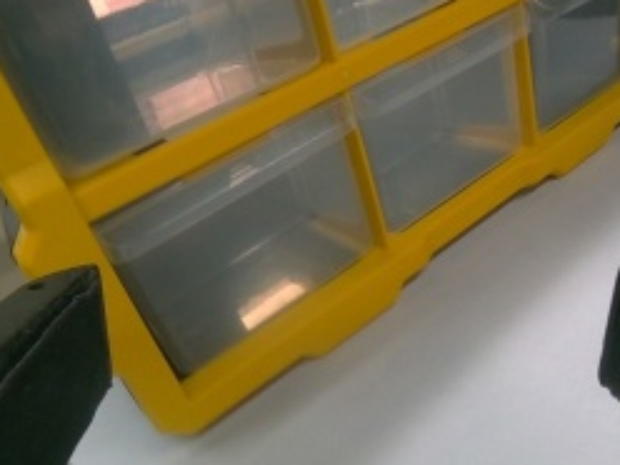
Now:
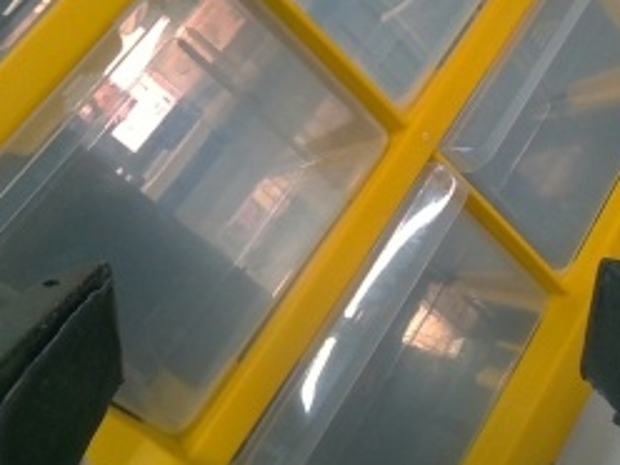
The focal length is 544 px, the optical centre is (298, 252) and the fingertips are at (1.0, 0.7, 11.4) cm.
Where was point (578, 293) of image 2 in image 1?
[393, 251]
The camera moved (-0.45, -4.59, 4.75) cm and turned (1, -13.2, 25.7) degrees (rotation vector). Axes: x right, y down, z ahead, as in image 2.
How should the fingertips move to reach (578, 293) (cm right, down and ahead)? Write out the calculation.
In image 1: (393, 251)
Lens distortion: small
Without the rotation = (393, 251) rotated by (-1, 13.2, -25.7) degrees = (517, 188)
Disparity in y = 188 - 293 = -105 px
Pixels from centre = 188 - 252 = -64 px
Depth = (focal length * move down - pixels from centre * move ahead) / disparity = (544 * (-4.59) - (-64) * 4.75) / (-105) = (-2496.96 - (-304)) / (-105) = -2192.96 / (-105) = 20.9 cm
Right of the camera = (x - centre x) * depth / focal length = (578 - 298) * 20.9 / 544 = 10.8 cm
Down from the camera = (y - centre y) * depth / focal length = (293 - 252) * 20.9 / 544 = 1.6 cm
From the fingertips = (right, down, depth) - fingertips = (10.8, 1.6, 20.9) - (1.0, 0.7, 11.4) = (9.8, 0.9, 9.5) cm
Between the fingers? no
